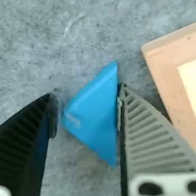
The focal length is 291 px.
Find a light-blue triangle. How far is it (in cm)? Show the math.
Position in the image: (95, 112)
Endpoints: (62, 113), (116, 114)
Span in the image = sqrt((116 - 62)**2 + (114 - 113)**2) = 54 px
Real span ~ 2.1 cm
Depth = focal length * real span / span in the image = 291 * 2.1 / 54 = 11.3 cm
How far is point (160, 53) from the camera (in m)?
0.096
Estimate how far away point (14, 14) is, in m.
0.100
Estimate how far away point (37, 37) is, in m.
0.103
